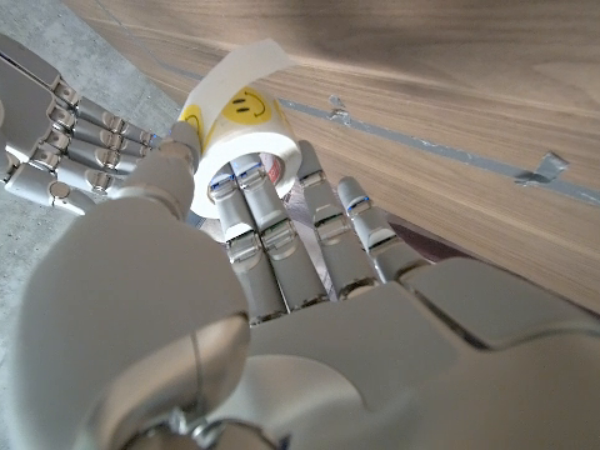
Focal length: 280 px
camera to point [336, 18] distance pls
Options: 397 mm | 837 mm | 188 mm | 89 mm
188 mm
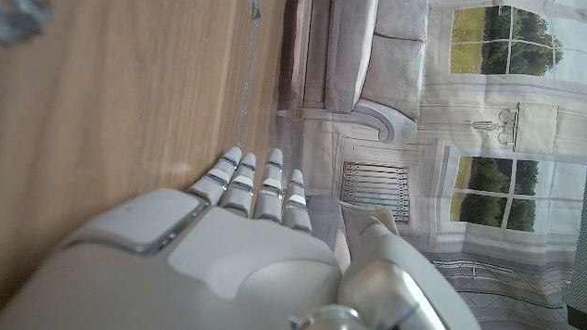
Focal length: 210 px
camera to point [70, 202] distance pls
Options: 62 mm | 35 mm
62 mm
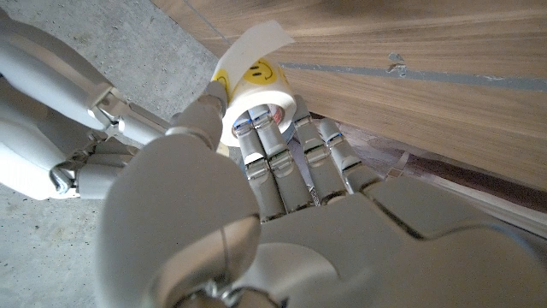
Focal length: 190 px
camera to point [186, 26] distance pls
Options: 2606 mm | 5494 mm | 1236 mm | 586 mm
586 mm
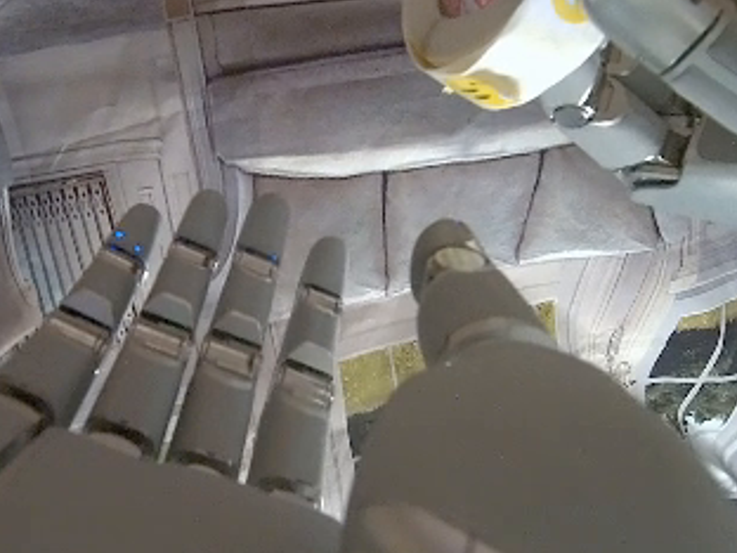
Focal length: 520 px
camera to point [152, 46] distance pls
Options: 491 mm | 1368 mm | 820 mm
491 mm
